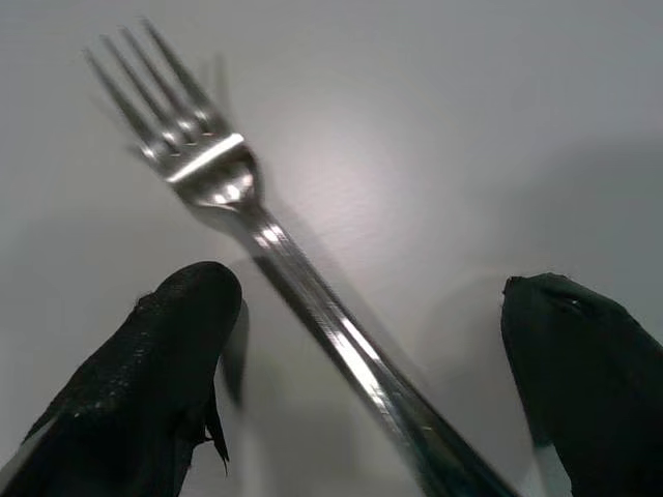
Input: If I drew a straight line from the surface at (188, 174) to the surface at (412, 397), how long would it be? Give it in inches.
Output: I get 3.2 inches.
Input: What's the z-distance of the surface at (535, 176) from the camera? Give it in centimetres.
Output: 11.2 centimetres.
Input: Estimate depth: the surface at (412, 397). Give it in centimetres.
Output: It's roughly 9.1 centimetres from the lens.
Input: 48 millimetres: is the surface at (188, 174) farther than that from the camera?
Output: Yes.
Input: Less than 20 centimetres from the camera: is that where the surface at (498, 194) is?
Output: Yes.
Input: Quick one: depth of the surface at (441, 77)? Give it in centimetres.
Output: Estimated at 12.3 centimetres.
